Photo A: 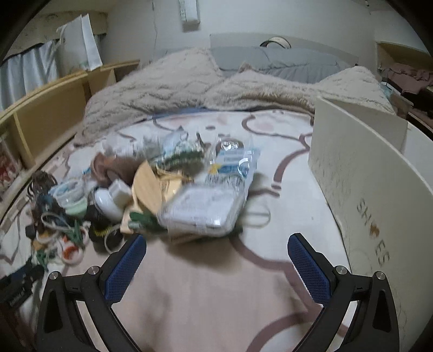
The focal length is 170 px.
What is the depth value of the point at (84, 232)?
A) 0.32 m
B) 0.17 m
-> B
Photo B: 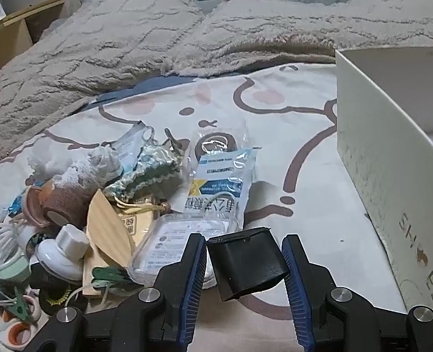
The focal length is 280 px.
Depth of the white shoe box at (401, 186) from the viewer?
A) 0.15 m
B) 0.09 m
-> A
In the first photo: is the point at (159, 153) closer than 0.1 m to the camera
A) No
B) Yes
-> A
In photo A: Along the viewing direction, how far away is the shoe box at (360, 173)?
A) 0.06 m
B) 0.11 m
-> B
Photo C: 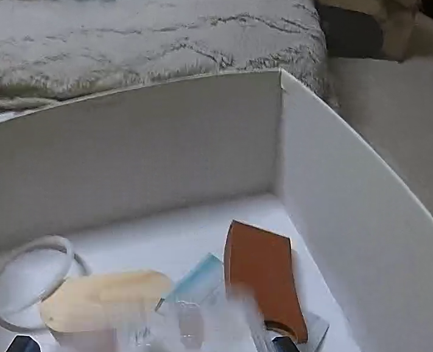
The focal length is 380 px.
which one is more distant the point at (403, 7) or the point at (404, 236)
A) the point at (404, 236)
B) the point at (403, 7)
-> B
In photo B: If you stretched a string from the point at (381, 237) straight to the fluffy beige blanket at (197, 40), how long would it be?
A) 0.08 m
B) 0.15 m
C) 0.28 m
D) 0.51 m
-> D
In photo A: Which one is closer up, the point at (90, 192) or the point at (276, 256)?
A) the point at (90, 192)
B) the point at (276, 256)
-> B
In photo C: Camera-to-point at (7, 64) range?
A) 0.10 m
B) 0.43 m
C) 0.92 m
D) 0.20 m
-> B
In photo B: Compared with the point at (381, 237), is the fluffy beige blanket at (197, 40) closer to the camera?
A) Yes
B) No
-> B
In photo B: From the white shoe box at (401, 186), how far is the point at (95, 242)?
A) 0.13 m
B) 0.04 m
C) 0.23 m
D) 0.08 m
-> C
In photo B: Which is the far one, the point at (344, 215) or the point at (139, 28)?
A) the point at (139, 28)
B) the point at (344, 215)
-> A
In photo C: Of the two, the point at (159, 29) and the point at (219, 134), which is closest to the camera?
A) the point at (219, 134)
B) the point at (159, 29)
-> A
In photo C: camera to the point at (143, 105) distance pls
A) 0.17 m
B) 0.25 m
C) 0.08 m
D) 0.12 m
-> B
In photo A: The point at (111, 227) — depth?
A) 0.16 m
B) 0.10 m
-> A
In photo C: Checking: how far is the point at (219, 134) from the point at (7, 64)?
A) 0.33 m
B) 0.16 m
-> A
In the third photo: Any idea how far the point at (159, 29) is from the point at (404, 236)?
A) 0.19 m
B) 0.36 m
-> B
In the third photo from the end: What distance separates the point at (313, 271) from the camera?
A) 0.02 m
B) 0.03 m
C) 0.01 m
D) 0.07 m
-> D
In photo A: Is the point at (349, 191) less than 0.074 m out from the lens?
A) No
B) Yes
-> A
